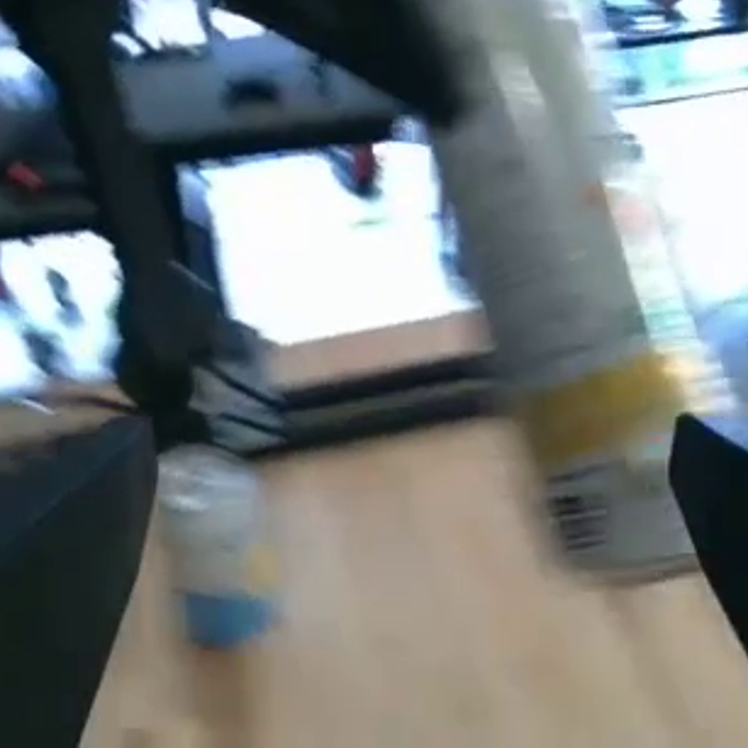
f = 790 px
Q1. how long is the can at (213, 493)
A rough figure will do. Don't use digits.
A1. Thirteen centimetres

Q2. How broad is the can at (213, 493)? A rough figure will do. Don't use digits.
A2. Six centimetres

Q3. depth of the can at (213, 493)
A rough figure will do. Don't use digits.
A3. Forty-seven centimetres

